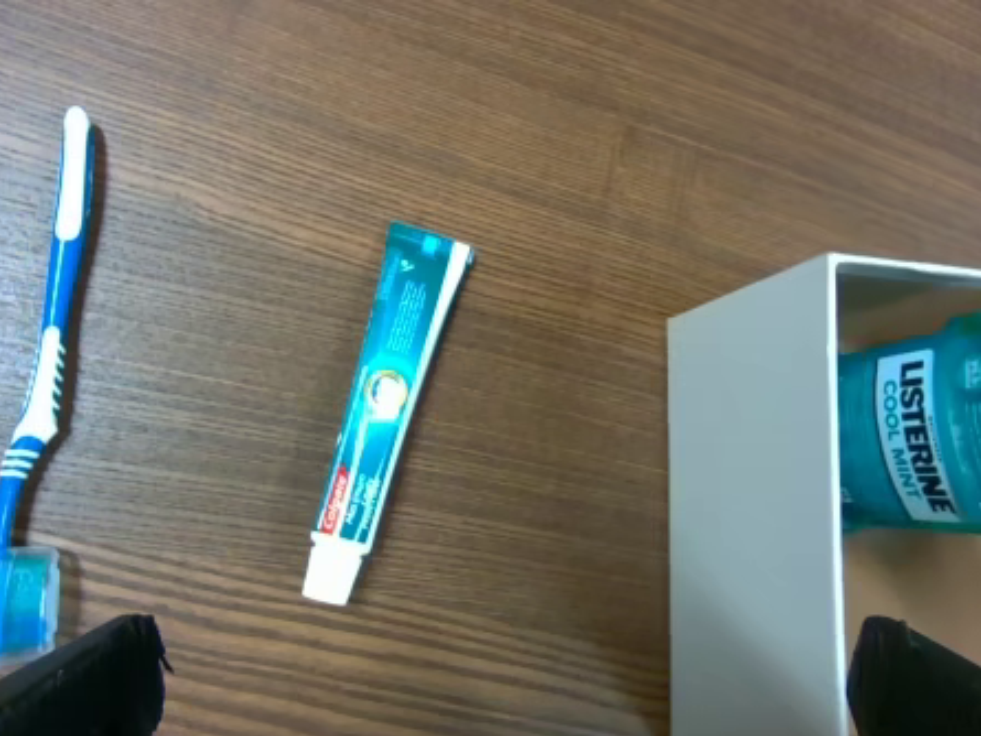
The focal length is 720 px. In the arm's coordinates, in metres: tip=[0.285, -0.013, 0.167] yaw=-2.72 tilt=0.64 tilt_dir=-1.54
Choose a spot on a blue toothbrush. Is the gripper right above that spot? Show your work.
Blue toothbrush: at (12, 571)
Spot straight below the gripper: (376, 548)
Offset right in the picture ≈ -0.115 m
Offset up in the picture ≈ -0.005 m
Picture right, in the arm's axes = (cos(yaw), sin(yaw)) = (cos(-2.72), sin(-2.72)) = (-0.912, -0.409)
Picture up, in the arm's axes = (-sin(yaw), cos(yaw)) = (0.409, -0.912)
Move = offset right · picture right + offset up · picture up = -0.115 · (-0.912, -0.409) + (-0.005) · (0.409, -0.912) = (0.103, 0.052) m
Target = tip + move = (0.285, -0.013) + (0.103, 0.052) = (0.388, 0.039) m
Length of the move = √(0.103² + 0.052²) = 0.115 m
Lined up (within 0.02 m)? 0.115 ≥ 0.02, so no
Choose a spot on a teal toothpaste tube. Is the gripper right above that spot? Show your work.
Teal toothpaste tube: at (428, 261)
Spot straight below the gripper: (376, 548)
Offset right in the picture ≈ 0.015 m
Offset up in the picture ≈ 0.109 m
Picture right, in the arm's axes = (cos(yaw), sin(yaw)) = (cos(-2.72), sin(-2.72)) = (-0.912, -0.409)
Picture up, in the arm's axes = (-sin(yaw), cos(yaw)) = (0.409, -0.912)
Move = offset right · picture right + offset up · picture up = 0.015 · (-0.912, -0.409) + 0.109 · (0.409, -0.912) = (0.031, -0.106) m
Target = tip + move = (0.285, -0.013) + (0.031, -0.106) = (0.316, -0.119) m
Length of the move = √(0.031² + (-0.106)²) = 0.110 m
Lined up (within 0.02 m)? 0.110 ≥ 0.02, so no
